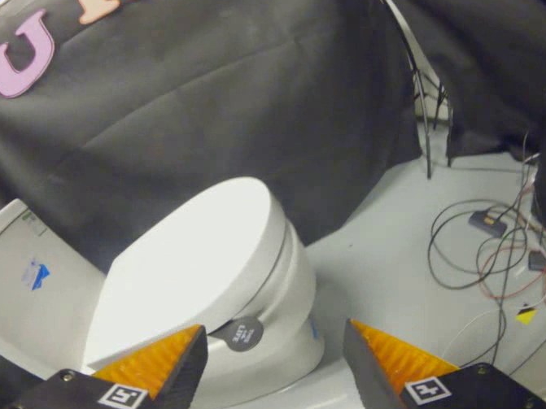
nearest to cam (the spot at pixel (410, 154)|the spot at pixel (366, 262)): the spot at pixel (366, 262)
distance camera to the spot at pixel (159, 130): 41.2 centimetres
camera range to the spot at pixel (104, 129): 38.1 centimetres
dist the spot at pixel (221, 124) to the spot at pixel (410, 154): 52.5 centimetres
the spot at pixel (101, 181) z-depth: 42.2 centimetres
